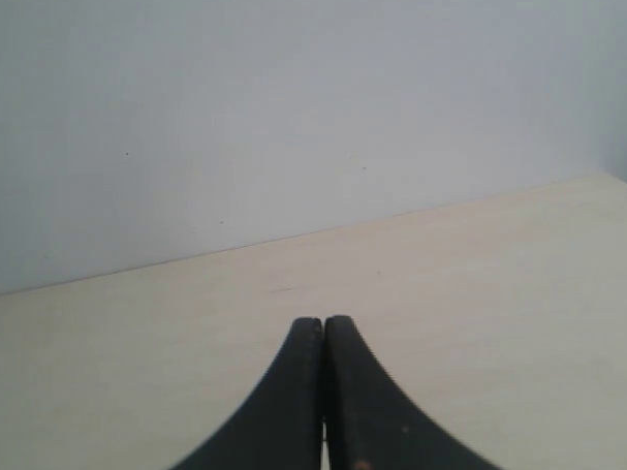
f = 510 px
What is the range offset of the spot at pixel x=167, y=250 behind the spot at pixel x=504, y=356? Seen from the camera, the spot at pixel x=167, y=250 lies further off than the spot at pixel x=504, y=356 by about 26.6 cm.
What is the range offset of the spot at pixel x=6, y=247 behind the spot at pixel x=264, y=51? Seen from the camera, the spot at pixel x=6, y=247 lies further off than the spot at pixel x=264, y=51 by about 11.0 cm.
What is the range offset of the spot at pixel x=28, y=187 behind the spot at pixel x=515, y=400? Seen from the camera, the spot at pixel x=28, y=187 lies further off than the spot at pixel x=515, y=400 by about 24.1 cm.
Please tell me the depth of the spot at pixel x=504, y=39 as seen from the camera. The range from the camera to the spot at pixel x=504, y=39 is 56.4 cm.
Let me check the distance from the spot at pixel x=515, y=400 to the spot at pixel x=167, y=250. The straight-line distance between the spot at pixel x=515, y=400 and the spot at pixel x=167, y=250 is 46.8 cm.
